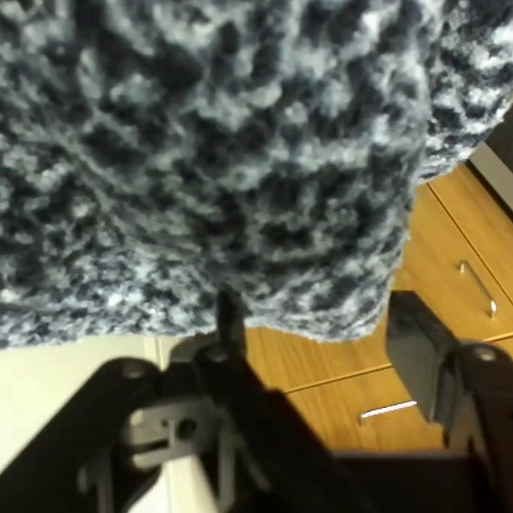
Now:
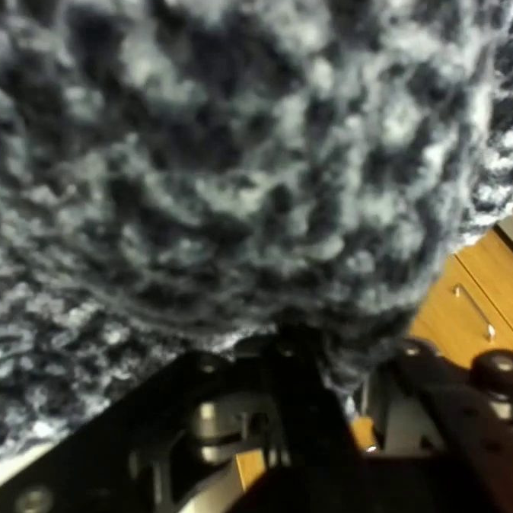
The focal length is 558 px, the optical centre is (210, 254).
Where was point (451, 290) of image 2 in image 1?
[456, 266]
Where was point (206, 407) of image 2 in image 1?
moved
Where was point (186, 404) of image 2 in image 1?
on the gripper
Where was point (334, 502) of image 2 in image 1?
on the gripper
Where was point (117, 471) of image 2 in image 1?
on the gripper
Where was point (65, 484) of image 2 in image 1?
on the gripper
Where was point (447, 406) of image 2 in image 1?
on the gripper
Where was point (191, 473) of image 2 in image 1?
on the gripper
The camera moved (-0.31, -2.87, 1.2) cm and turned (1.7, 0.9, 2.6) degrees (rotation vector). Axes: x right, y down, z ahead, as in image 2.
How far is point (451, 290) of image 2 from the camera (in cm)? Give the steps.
In image 1: (456, 266)
Lens distortion: small
With the camera's turn undone = (456, 266) rotated by (-1.7, -0.9, -2.6) degrees = (446, 272)
Disparity in y = 272 - 290 = -18 px
Pixels from centre = 272 - 254 = 18 px
Depth = (focal length * move down - pixels from centre * move ahead) / disparity = (558 * (-2.87) - 18 * 1.2) / (-18) = (-1601.46 - 21.6) / (-18) = -1623.06 / (-18) = 90.2 cm
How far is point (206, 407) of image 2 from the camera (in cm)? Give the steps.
In image 1: it moved, so can't triangulate
Depth by eye ≈ 11.2 cm
